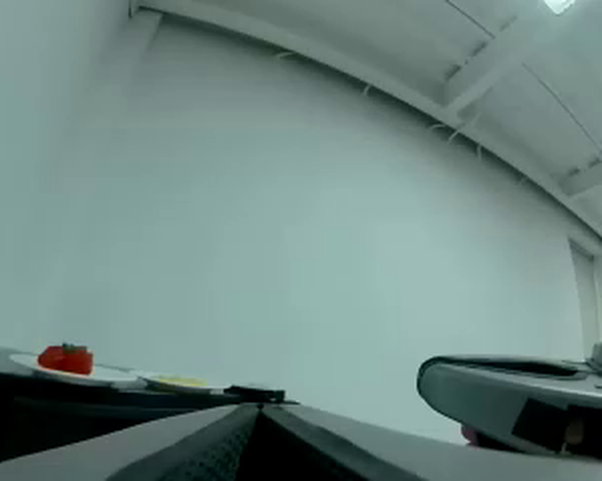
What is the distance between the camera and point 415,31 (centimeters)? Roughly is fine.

Maybe 159 centimeters.

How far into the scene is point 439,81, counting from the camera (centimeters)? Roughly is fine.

The depth is 188 centimeters.

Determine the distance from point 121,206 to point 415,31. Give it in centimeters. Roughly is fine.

Somewhere around 185 centimeters.

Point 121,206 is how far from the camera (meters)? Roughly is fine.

It's about 1.01 meters away.

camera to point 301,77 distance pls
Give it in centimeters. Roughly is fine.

The camera is 163 centimeters from point 301,77.

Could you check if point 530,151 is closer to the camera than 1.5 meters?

no

